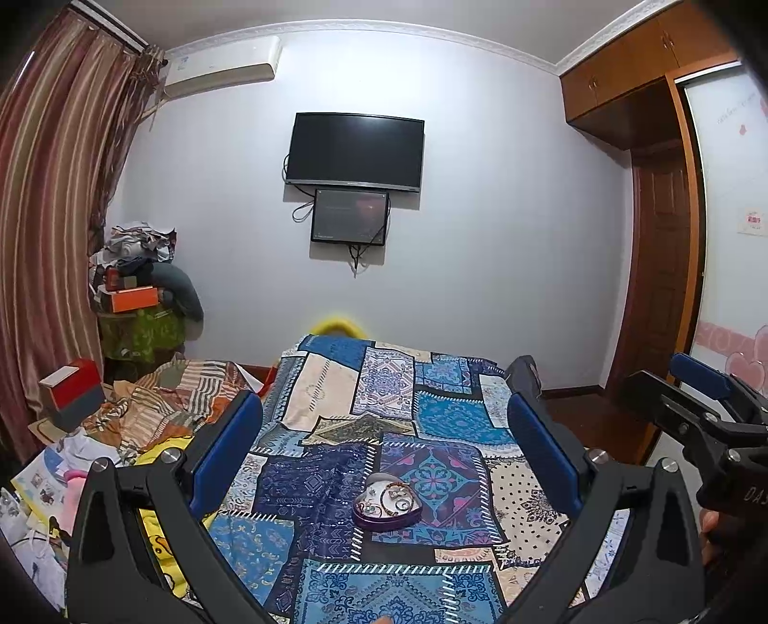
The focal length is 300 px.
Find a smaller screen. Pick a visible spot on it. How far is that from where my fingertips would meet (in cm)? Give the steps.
Where the fingertips would meet: pixel (384, 386), depth ≈ 13.1 cm
Smaller screen: pixel (350, 217), depth ≈ 147.4 cm
Ahead = object depth − fingertip depth = 147.4 − 13.1 = 134.3 cm
Right of the fingertips ≈ -17.9 cm
Down from the fingertips ≈ -51.0 cm
Distance = √(ahead² + right² + down²) = √(134.3² + (-17.9)² + (-51.0)²) = 144.8 cm
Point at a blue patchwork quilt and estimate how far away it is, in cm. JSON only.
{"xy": [335, 480], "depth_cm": 40.7}
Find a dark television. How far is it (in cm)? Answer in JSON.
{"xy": [354, 151], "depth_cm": 140.6}
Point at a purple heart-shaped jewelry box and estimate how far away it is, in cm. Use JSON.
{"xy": [386, 502], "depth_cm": 36.3}
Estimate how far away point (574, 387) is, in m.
1.906
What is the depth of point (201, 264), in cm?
152.1
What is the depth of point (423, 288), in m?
1.654
